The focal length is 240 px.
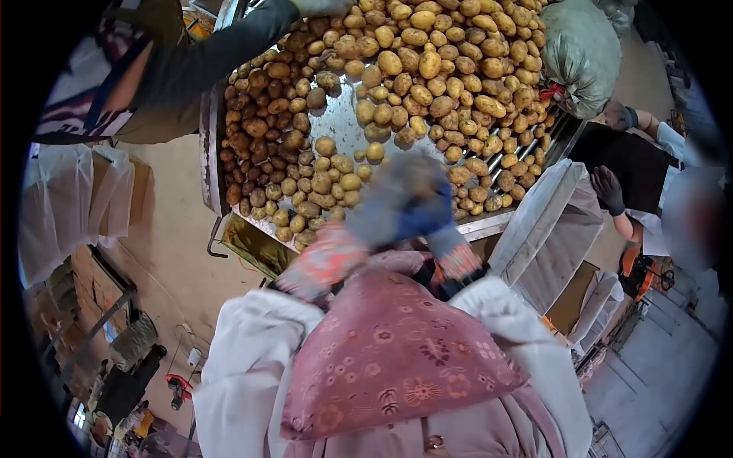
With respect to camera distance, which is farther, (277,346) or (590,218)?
(590,218)

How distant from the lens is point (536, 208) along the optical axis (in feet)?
1.72

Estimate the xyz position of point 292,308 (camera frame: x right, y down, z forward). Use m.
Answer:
(-0.112, 0.087, 0.289)

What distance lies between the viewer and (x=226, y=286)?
131.0 cm

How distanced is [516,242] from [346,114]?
53.3 cm

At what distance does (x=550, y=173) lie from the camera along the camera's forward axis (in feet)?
1.67

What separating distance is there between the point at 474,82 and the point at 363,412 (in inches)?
22.50

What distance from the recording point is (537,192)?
0.52 metres

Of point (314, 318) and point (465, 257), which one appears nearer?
point (314, 318)

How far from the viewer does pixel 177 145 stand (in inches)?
36.56

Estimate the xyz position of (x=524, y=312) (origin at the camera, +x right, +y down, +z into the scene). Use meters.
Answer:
(0.230, 0.110, 0.301)

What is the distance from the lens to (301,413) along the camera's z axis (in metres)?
0.15

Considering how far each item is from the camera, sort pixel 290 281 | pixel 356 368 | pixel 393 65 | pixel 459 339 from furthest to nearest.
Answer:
pixel 393 65 > pixel 290 281 > pixel 459 339 > pixel 356 368

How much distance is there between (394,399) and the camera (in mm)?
151

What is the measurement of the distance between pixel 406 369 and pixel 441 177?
295mm

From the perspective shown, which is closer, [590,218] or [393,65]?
[393,65]

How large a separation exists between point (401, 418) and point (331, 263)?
22.6 cm

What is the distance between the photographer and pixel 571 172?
1.552 ft

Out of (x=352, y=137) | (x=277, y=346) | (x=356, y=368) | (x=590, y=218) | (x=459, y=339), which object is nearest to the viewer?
(x=356, y=368)

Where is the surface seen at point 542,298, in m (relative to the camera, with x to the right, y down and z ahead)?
(0.586, 0.199, 0.663)

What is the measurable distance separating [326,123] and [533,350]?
0.55 m

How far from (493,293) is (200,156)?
64.8cm

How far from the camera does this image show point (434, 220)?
1.201 ft
